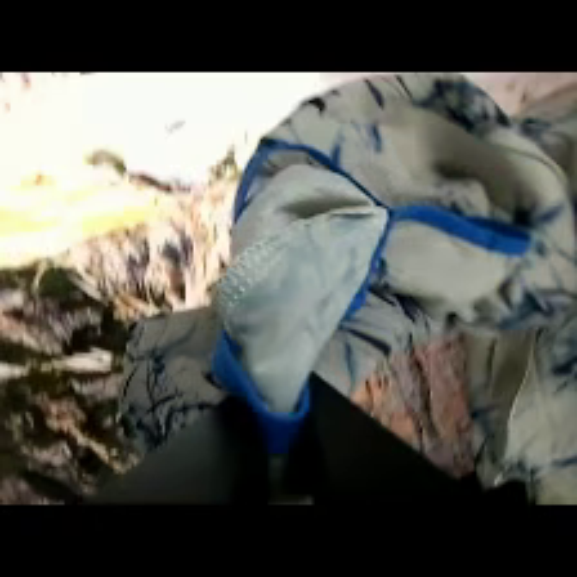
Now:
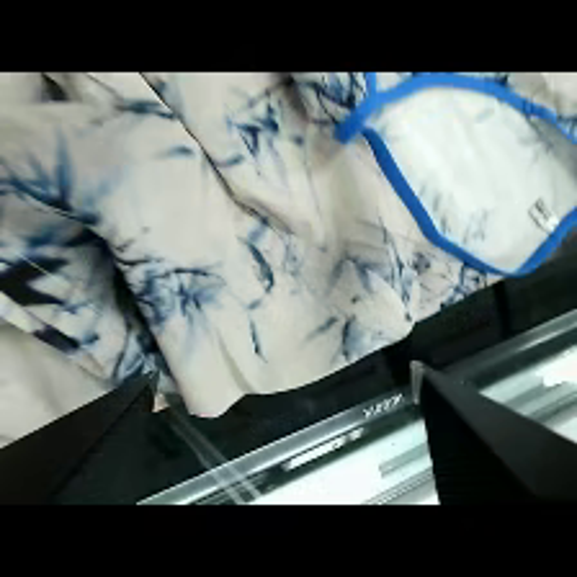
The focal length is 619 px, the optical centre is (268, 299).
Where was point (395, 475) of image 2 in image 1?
out of view
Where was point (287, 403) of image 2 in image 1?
out of view
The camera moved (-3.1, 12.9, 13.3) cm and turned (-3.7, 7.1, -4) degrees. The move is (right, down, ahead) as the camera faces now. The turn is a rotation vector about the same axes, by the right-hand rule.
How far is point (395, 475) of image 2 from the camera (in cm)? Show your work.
Same point in image 1: out of view, so can't triangulate
Estimated depth ≈ 35.9 cm
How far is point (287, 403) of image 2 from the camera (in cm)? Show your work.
Same point in image 1: out of view, so can't triangulate
Estimated depth ≈ 32.6 cm
